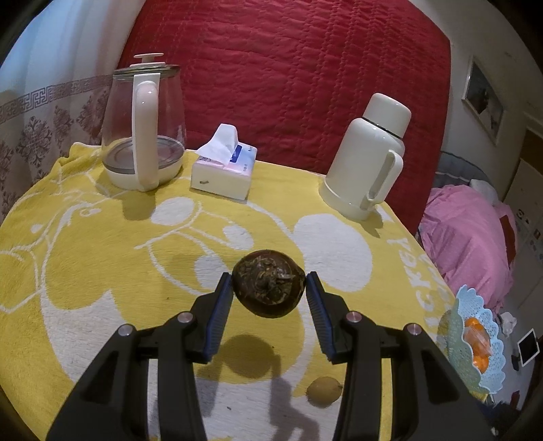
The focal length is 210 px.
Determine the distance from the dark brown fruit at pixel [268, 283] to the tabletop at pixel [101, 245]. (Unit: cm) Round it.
20cm
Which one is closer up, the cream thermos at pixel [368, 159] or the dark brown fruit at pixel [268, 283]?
Pretty sure it's the dark brown fruit.
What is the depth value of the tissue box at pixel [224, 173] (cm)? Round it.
Depth: 30cm.
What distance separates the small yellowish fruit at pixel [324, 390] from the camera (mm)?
That's 124mm.
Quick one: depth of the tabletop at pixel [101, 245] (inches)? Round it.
Depth: 7in.
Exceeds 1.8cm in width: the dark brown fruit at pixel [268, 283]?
Yep.
